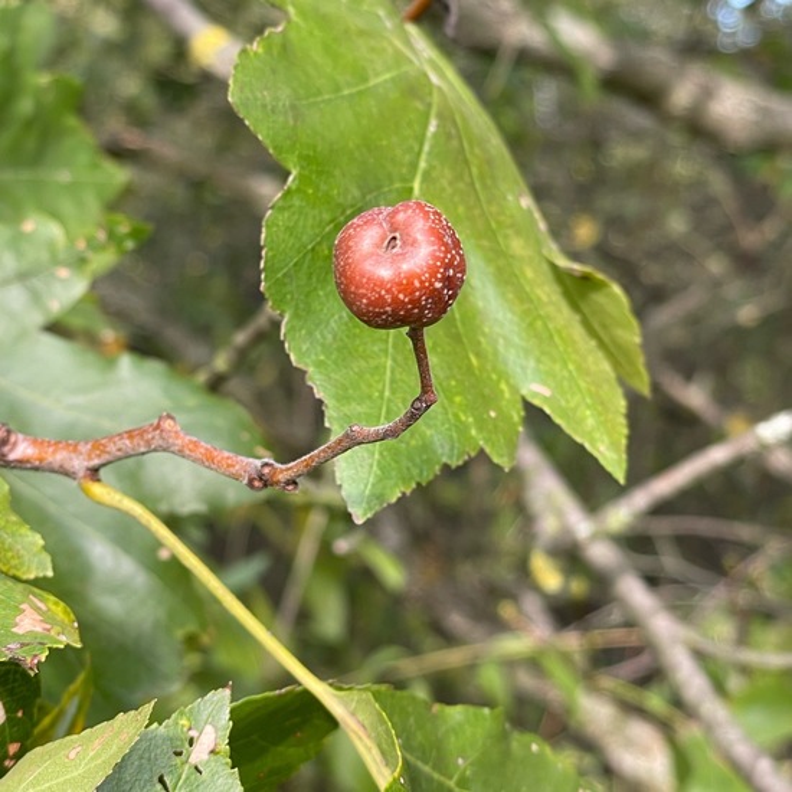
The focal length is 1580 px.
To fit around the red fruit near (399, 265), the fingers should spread 0.5 inches.
